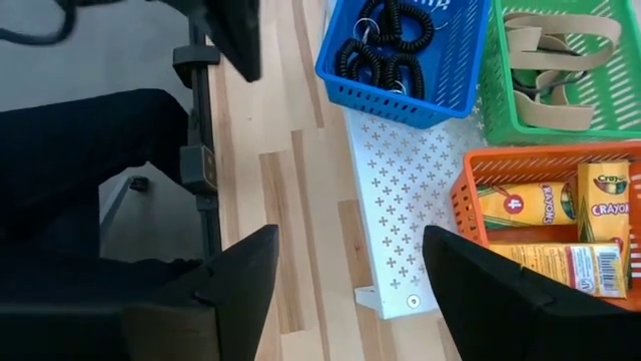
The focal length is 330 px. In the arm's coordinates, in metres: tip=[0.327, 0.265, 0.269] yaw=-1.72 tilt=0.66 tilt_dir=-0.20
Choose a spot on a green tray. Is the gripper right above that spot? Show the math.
Green tray: pixel (608, 89)
Where the gripper would land: (319, 270)
Error right in the picture ≈ 0.225 m
Error up in the picture ≈ 0.134 m
Picture right, in the arm's axes = (cos(yaw), sin(yaw)) = (cos(-1.72), sin(-1.72)) = (-0.149, -0.989)
Picture up, in the arm's axes = (-sin(yaw), cos(yaw)) = (0.989, -0.149)
Move = error right × picture right + error up × picture up = 0.225 × (-0.149, -0.989) + 0.134 × (0.989, -0.149) = (0.099, -0.242) m
Target = tip + move = (0.327, 0.265) + (0.099, -0.242) = (0.426, 0.023) m
Length of the move = √(0.099² + (-0.242)²) = 0.261 m
Lined up (within 0.02 m)? 0.261 ≥ 0.02, so no
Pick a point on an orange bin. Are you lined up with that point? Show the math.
Orange bin: pixel (528, 164)
Where the gripper would land: (319, 270)
Error right in the picture ≈ 0.142 m
Error up in the picture ≈ 0.066 m
Picture right, in the arm's axes = (cos(yaw), sin(yaw)) = (cos(-1.72), sin(-1.72)) = (-0.149, -0.989)
Picture up, in the arm's axes = (-sin(yaw), cos(yaw)) = (0.989, -0.149)
Move = error right × picture right + error up × picture up = 0.142 × (-0.149, -0.989) + 0.066 × (0.989, -0.149) = (0.044, -0.150) m
Target = tip + move = (0.327, 0.265) + (0.044, -0.150) = (0.371, 0.115) m
Length of the move = √(0.044² + (-0.150)²) = 0.156 m
Lined up (within 0.02 m)? 0.156 ≥ 0.02, so no
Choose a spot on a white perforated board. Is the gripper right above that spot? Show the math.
White perforated board: pixel (408, 158)
Where the gripper would land: (319, 270)
Error right in the picture ≈ 0.069 m
Error up in the picture ≈ 0.085 m
Picture right, in the arm's axes = (cos(yaw), sin(yaw)) = (cos(-1.72), sin(-1.72)) = (-0.149, -0.989)
Picture up, in the arm's axes = (-sin(yaw), cos(yaw)) = (0.989, -0.149)
Move = error right × picture right + error up × picture up = 0.069 × (-0.149, -0.989) + 0.085 × (0.989, -0.149) = (0.074, -0.081) m
Target = tip + move = (0.327, 0.265) + (0.074, -0.081) = (0.401, 0.184) m
Length of the move = √(0.074² + (-0.081)²) = 0.110 m
Lined up (within 0.02 m)? 0.110 ≥ 0.02, so no
